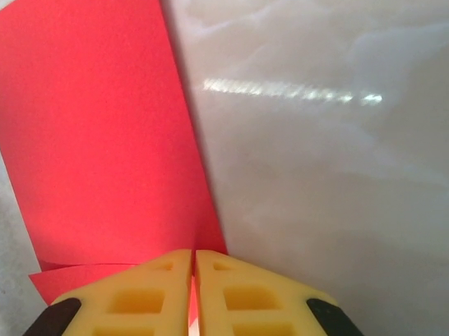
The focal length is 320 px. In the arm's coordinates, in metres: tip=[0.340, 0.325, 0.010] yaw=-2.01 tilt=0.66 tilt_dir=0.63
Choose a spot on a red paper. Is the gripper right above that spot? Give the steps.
Red paper: at (73, 62)
Where the gripper would land: (197, 263)
Error right in the image ≈ -0.048 m
Error up in the image ≈ 0.059 m
Image right, in the arm's axes = (cos(yaw), sin(yaw)) = (cos(-2.01), sin(-2.01)) = (-0.425, -0.905)
Image up, in the arm's axes = (-sin(yaw), cos(yaw)) = (0.905, -0.425)
Move = error right · image right + error up · image up = -0.048 · (-0.425, -0.905) + 0.059 · (0.905, -0.425) = (0.074, 0.018) m
Target = tip + move = (0.340, 0.325) + (0.074, 0.018) = (0.414, 0.343) m
Distance to move = √(0.074² + 0.018²) = 0.076 m
Lined up (within 0.02 m)? 0.076 ≥ 0.02, so no
